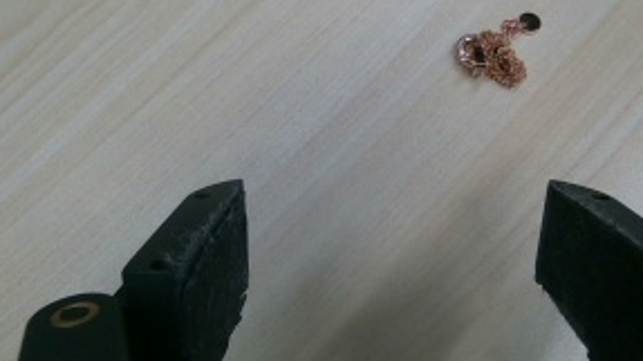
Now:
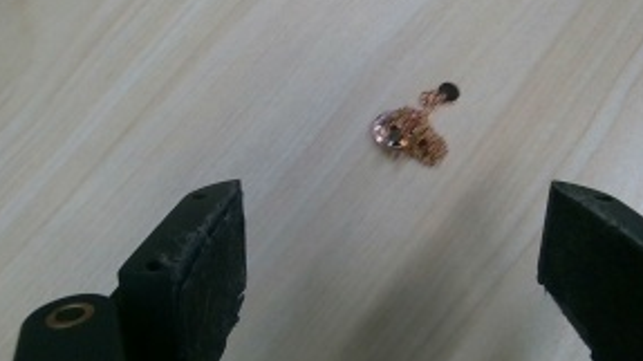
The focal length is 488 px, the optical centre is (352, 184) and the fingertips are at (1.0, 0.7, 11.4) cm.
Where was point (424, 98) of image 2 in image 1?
[505, 26]
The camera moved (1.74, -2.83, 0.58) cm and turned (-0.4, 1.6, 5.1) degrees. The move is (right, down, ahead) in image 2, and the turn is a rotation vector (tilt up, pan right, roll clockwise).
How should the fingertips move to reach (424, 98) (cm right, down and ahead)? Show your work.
Match in image 1: (505, 26)
Lens distortion: small
With the camera's turn undone = (505, 26) rotated by (0.4, -1.6, -5.1) degrees = (476, 11)
Shift in y = 11 - 98 = -87 px
Pixels from centre = 11 - 184 = -173 px
Depth = (focal length × move down - pixels from centre × move ahead) / shift = (488 × (-2.83) - (-173) × 0.58) / (-87) = (-1381.04 - (-100.34)) / (-87) = -1280.7 / (-87) = 14.7 cm
Right of the camera = (x - centre x) × depth / focal length = (424 - 352) × 14.7 / 488 = 2.2 cm
Down from the camera = (y - centre y) × depth / focal length = (98 - 184) × 14.7 / 488 = -2.6 cm
Offset = (right, down, depth) - fingertips = (2.2, -2.6, 14.7) - (1.0, 0.7, 11.4) = (1.2, -3.3, 3.3) cm
Between the fingers? no
